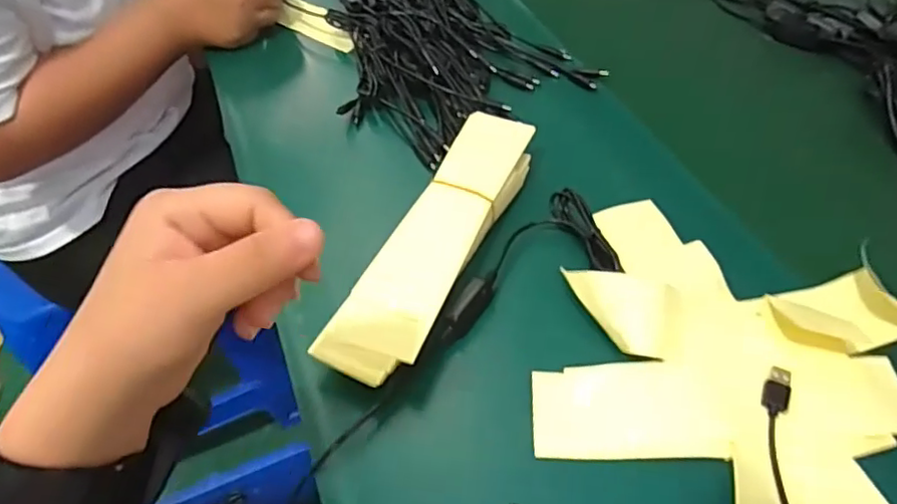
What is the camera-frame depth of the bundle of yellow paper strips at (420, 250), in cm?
44.9
